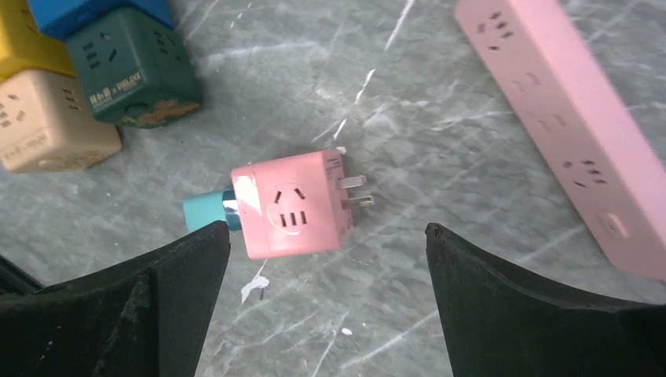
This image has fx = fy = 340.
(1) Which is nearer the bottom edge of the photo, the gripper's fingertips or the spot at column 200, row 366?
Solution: The spot at column 200, row 366.
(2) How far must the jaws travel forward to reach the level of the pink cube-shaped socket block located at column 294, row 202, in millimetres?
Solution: Around 41mm.
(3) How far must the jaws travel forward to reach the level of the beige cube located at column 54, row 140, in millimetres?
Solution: Around 88mm.
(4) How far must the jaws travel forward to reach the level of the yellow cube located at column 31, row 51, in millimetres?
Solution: Around 135mm.
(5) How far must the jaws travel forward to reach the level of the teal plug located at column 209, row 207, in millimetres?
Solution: Around 51mm.
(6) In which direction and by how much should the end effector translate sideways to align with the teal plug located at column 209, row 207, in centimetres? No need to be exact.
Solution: 8cm to the left.
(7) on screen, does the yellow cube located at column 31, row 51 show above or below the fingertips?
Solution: Above.
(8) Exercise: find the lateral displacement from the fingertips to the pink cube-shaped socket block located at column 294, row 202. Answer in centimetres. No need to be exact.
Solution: 2cm to the left.
